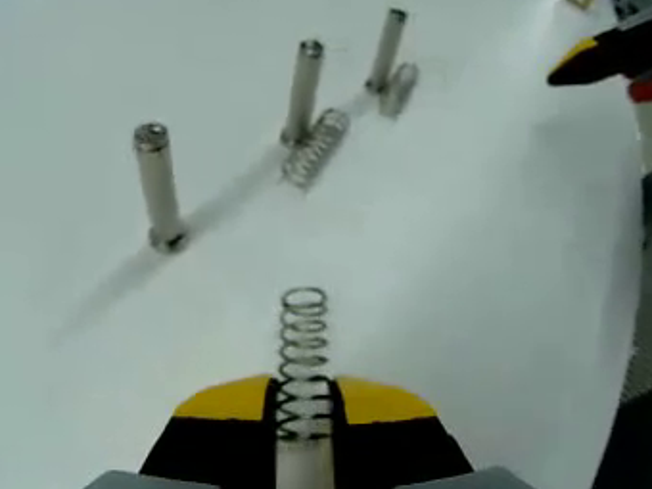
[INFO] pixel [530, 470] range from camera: 131 mm
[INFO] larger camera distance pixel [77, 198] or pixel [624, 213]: Pixel [624, 213]
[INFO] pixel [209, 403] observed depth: 88 mm
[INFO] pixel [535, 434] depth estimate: 141 mm
